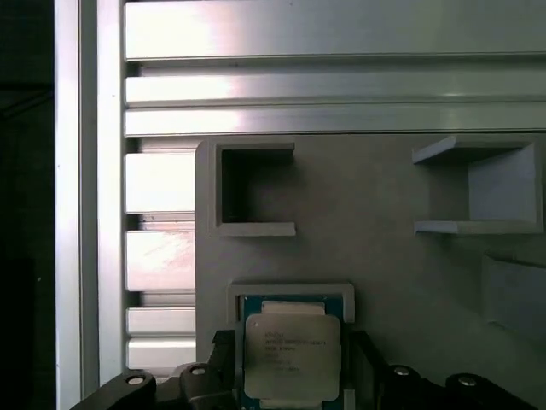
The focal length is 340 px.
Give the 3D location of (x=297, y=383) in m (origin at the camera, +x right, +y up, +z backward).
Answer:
(0.012, -0.078, -0.150)

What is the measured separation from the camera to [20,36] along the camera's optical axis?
3.387 feet

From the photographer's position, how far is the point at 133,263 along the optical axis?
0.17 metres

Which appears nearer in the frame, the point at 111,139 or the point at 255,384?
the point at 255,384

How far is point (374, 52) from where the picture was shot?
0.570 feet

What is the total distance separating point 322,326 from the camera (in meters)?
0.15

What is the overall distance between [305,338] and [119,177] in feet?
0.40

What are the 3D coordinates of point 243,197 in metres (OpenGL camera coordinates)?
(-0.014, 0.005, -0.167)

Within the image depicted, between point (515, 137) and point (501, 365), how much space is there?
0.11 metres

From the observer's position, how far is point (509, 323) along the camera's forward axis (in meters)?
0.15

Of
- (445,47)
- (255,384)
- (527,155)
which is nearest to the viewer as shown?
(527,155)

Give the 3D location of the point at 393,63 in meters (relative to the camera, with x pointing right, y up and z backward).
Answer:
(0.064, 0.076, -0.176)

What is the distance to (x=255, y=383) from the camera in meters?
0.15

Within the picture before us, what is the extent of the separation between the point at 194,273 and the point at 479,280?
0.14m

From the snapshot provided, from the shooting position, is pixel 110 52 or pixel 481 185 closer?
pixel 481 185

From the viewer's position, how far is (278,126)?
0.572ft

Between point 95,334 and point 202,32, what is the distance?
0.17 metres

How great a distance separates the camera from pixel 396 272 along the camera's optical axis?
0.544 feet

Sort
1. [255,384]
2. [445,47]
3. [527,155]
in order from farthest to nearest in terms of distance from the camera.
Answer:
[445,47] > [255,384] > [527,155]

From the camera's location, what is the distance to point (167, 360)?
0.17m

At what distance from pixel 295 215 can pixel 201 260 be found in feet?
0.17
